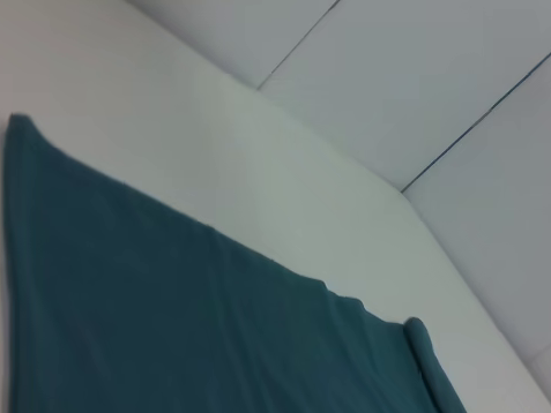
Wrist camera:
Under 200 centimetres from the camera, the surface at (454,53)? Yes.
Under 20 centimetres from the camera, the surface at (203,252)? No.
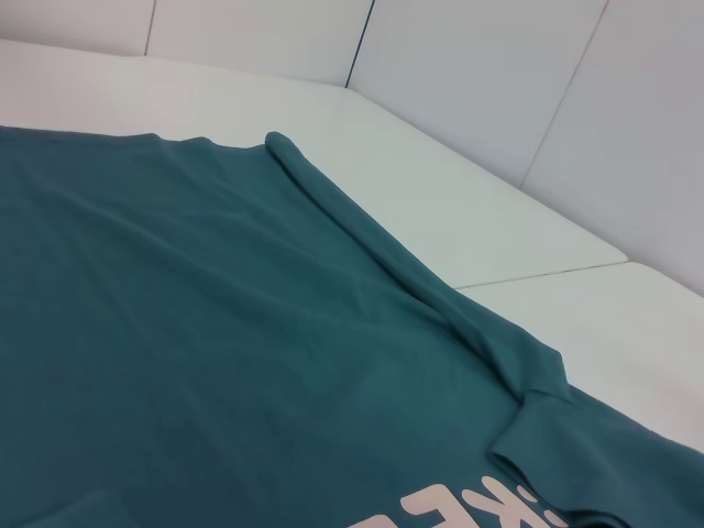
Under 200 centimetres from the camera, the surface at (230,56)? Yes.
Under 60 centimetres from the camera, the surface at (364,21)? No.
